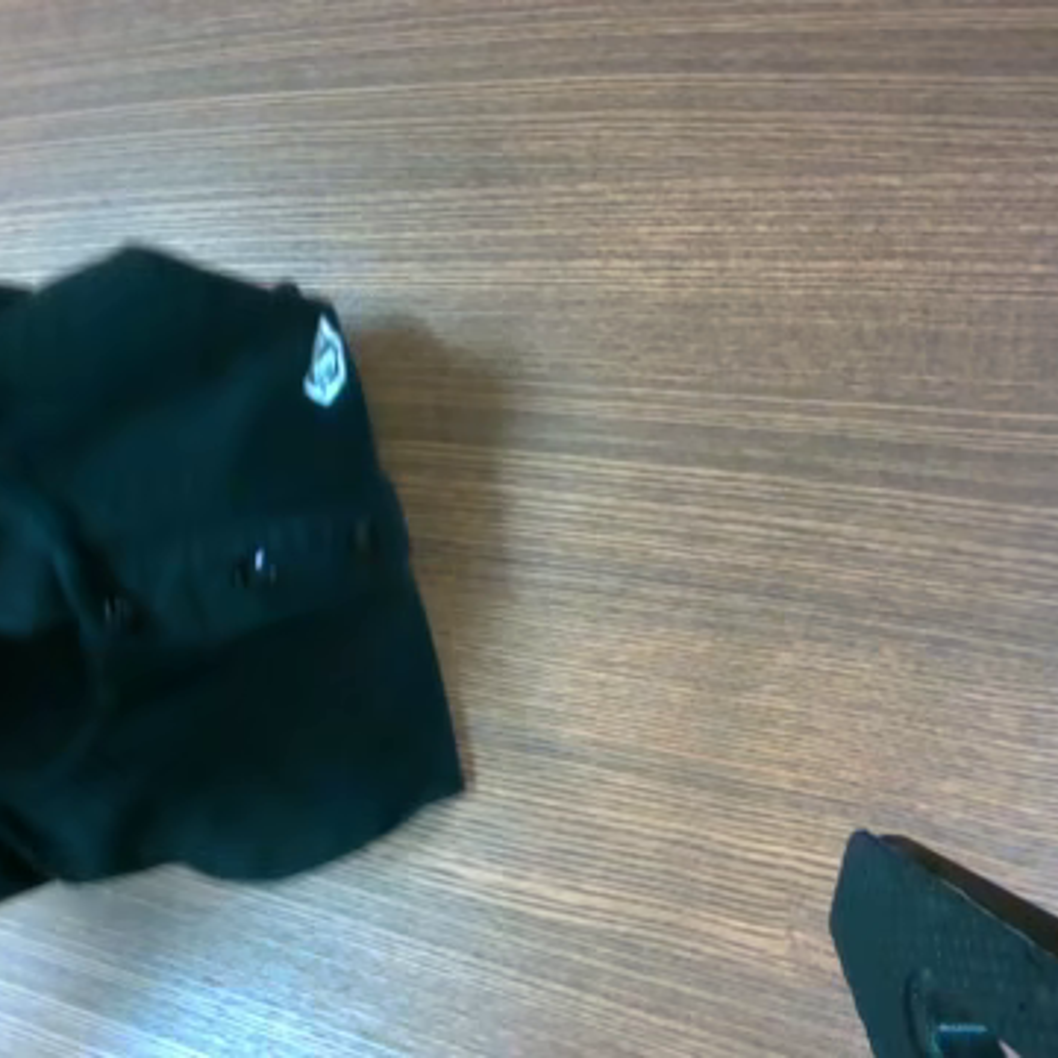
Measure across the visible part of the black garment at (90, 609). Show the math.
Actual size ~ 18.3 cm
Edges: (40, 291), (131, 869)
Size in pixels = sqrt((131 - 40)**2 + (869 - 291)**2) = 585 px
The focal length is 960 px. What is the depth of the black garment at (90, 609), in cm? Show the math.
Depth = focal length * actual size / size in pixels = 960 * 18.3 / 585 = 30.0 cm
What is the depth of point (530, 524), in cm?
32.3
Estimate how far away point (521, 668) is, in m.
0.319
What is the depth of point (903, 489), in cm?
28.3
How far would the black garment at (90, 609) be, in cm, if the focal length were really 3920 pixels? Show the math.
Depth = focal length * actual size / size in pixels = 3920 * 18.3 / 585 = 122.6 cm
